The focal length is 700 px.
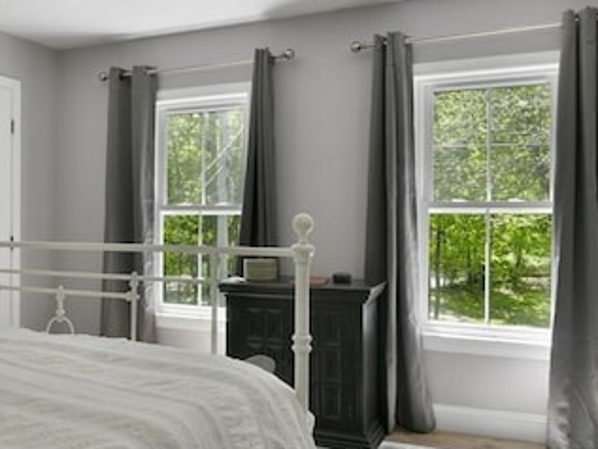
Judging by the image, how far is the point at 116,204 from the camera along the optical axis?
4449 millimetres

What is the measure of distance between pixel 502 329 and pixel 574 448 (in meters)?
0.68

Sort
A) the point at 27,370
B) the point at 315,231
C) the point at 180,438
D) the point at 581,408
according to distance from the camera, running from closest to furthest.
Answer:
the point at 180,438 < the point at 27,370 < the point at 581,408 < the point at 315,231

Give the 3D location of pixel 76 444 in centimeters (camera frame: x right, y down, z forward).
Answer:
(-38, 38, 115)

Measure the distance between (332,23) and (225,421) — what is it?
10.2 ft

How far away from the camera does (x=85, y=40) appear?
15.1ft

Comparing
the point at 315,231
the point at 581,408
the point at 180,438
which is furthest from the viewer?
the point at 315,231

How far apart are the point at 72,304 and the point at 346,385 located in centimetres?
218

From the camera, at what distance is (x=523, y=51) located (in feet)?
12.6

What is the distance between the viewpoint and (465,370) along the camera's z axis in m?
3.95

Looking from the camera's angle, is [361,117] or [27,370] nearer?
[27,370]

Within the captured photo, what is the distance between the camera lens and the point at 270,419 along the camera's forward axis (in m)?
1.69

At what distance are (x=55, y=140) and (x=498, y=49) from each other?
293cm

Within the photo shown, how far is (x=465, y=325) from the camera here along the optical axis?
4.00 metres

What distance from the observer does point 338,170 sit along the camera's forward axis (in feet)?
13.6

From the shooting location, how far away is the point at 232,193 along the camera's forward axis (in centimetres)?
442

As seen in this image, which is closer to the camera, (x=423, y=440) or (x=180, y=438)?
(x=180, y=438)

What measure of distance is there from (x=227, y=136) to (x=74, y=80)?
1.25 metres

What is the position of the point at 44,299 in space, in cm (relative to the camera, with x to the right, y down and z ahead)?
(-176, 51, 462)

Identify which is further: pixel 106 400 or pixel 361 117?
pixel 361 117

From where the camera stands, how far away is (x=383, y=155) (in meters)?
3.91

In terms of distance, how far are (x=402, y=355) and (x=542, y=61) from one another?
1.68 m

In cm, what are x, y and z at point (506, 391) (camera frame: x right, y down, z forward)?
(107, 88, 387)
